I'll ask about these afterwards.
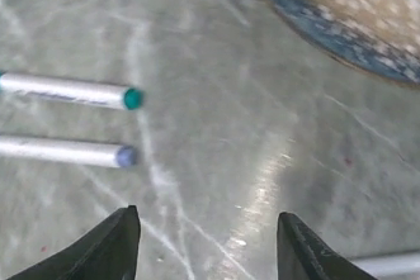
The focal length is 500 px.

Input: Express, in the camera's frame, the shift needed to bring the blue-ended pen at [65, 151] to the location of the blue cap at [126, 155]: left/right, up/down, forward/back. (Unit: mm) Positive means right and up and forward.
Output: [+38, -2, -9]
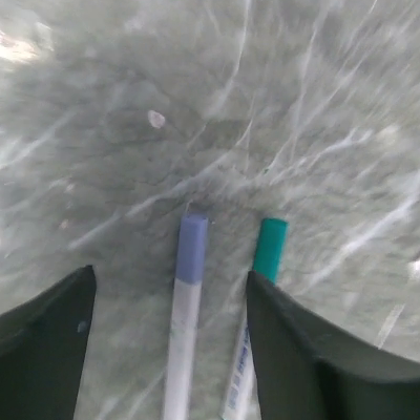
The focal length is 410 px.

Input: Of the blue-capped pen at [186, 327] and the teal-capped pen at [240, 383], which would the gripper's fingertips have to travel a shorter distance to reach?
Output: blue-capped pen
